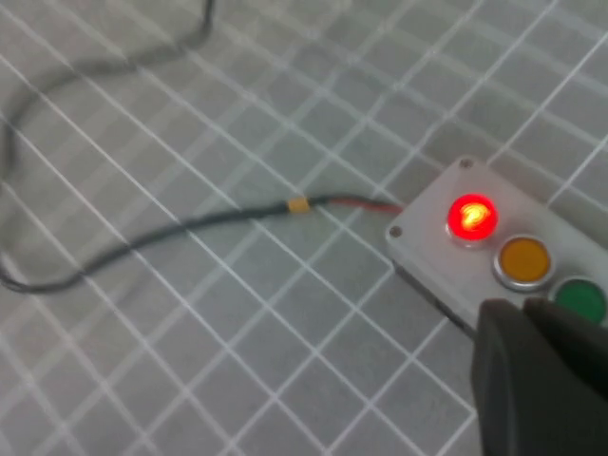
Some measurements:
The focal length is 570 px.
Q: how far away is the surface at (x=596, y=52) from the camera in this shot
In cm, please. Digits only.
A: 40
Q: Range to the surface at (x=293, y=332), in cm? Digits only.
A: 38
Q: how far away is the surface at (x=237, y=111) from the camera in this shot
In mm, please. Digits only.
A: 462
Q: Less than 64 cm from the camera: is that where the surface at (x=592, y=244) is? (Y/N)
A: Y.
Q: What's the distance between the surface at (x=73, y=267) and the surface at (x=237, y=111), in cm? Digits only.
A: 18
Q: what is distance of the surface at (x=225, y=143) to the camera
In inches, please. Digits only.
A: 18
